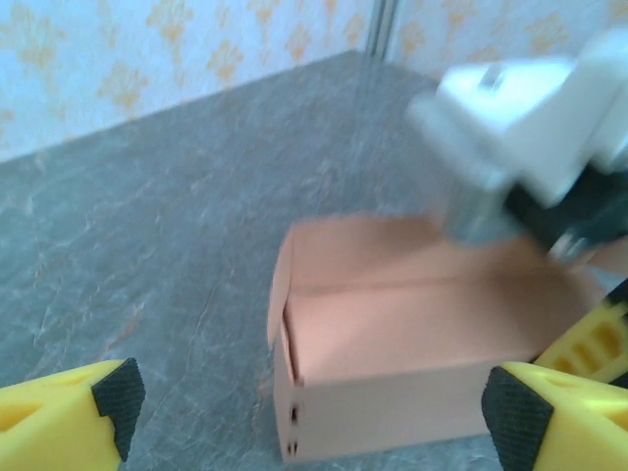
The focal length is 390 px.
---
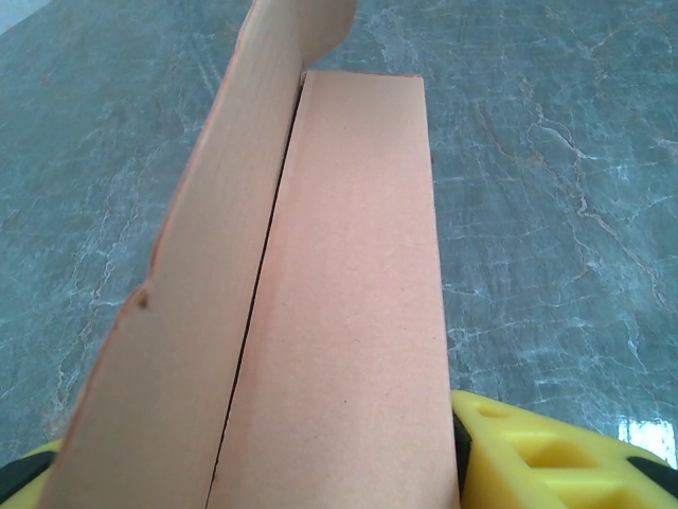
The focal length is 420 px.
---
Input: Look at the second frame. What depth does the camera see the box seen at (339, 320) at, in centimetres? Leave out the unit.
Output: 8.1
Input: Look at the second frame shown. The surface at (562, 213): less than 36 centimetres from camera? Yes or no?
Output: yes
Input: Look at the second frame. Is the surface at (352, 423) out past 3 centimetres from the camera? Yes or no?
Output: yes
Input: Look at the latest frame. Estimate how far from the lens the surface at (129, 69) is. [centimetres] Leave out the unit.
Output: 36.9
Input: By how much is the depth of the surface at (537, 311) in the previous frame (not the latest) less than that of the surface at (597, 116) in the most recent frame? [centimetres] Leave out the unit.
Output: 10.2
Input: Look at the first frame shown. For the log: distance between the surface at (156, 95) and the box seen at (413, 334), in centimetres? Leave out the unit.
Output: 44.1
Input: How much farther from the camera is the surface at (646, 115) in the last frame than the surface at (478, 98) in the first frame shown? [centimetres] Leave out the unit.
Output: 16.8
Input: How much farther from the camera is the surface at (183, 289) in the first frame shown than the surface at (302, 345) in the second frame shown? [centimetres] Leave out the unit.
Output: 20.7
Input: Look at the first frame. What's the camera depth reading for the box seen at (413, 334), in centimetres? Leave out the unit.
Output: 15.4
